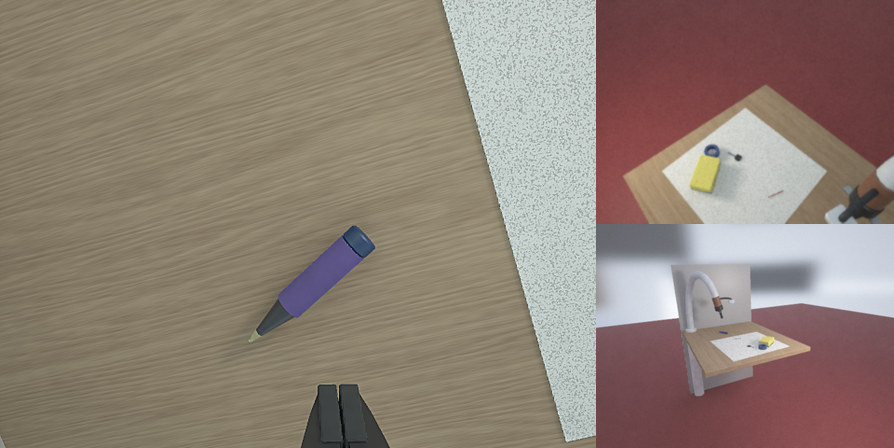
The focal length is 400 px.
distance camera the marker at pixel (x=316, y=279) Answer: 23.1 cm.
distance camera the point at (x=577, y=441) Answer: 25.3 cm.
distance camera the point at (x=322, y=173) Answer: 23.8 cm.
distance camera the point at (x=352, y=221) Answer: 24.2 cm.
distance camera the point at (x=281, y=412) Answer: 26.8 cm.
